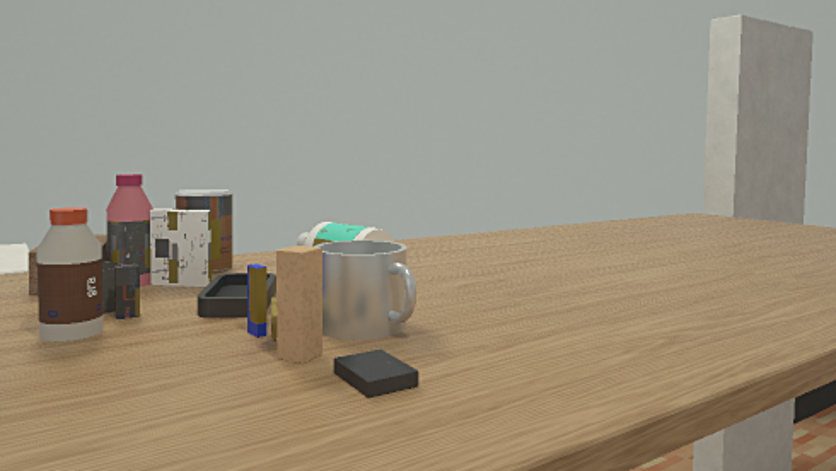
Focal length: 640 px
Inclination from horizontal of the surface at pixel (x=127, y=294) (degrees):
90
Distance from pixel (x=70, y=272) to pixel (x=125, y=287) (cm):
8
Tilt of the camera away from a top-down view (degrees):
82
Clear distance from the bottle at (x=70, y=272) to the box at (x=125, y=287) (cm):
2
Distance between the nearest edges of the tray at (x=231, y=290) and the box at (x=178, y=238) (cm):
3
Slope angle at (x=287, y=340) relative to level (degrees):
90
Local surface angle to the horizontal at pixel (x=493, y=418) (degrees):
0
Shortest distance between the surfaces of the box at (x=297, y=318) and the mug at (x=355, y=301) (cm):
4
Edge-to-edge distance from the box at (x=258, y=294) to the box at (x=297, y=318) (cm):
5
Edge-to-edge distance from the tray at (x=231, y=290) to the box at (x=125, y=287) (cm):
5
